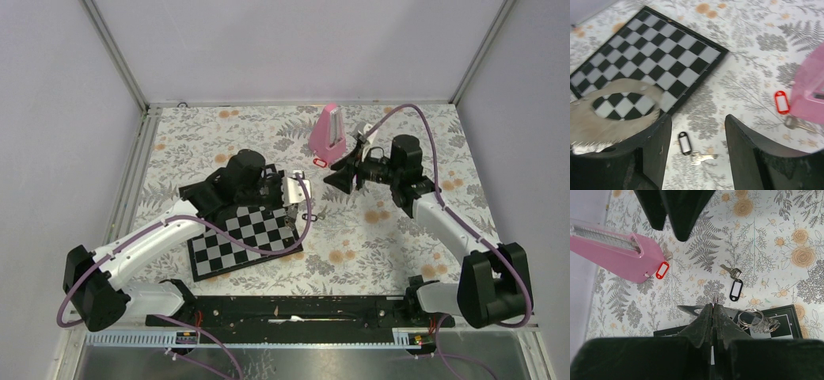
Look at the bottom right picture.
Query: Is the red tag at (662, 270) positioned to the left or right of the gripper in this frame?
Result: Left
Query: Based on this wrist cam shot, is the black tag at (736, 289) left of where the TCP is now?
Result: No
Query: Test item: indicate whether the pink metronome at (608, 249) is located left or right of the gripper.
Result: Left
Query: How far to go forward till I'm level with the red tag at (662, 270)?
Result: 9.2 in
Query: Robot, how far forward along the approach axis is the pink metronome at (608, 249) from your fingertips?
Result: 7.6 in
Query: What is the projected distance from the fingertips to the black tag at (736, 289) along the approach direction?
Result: 5.8 in
